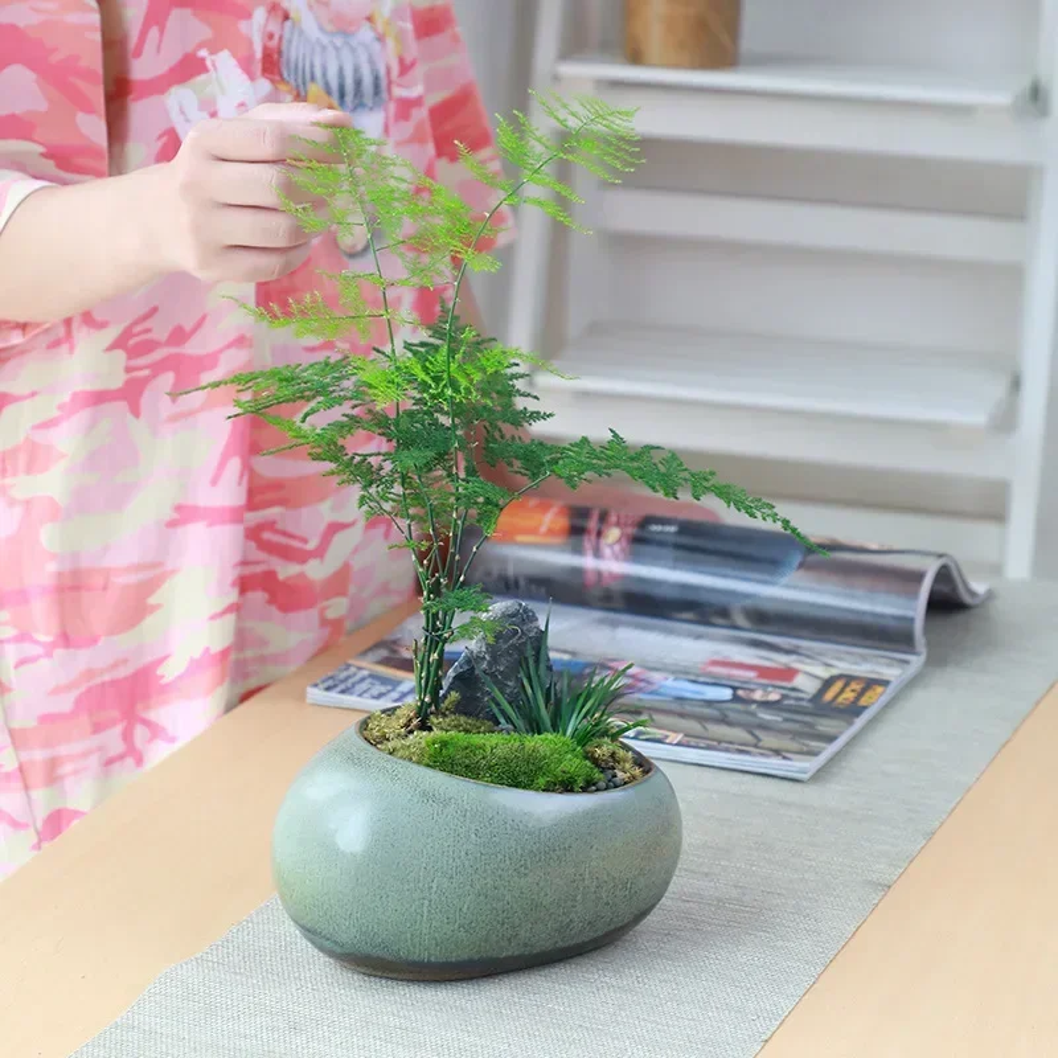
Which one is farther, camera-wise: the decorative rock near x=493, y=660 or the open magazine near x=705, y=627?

The open magazine is deeper.

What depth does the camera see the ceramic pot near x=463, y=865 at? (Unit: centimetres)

I'd estimate 108.3 centimetres.

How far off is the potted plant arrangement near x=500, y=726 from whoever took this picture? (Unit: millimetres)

Maybe 1156 millimetres.

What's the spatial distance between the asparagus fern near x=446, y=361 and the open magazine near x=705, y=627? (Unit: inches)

Just about 23.1 inches.

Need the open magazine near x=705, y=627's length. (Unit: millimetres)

I'd guess 444 millimetres.

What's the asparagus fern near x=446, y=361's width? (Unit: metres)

Around 0.258 metres across.

